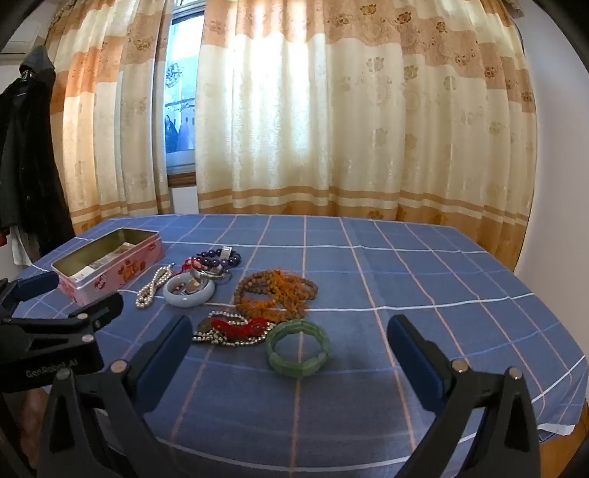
depth of the spot at pixel (416, 426): 0.119 m.
how much farther the spot at pixel (279, 228) is than the spot at pixel (338, 406): 0.389 m.
the spot at pixel (231, 360) depth estimate: 0.194 m.
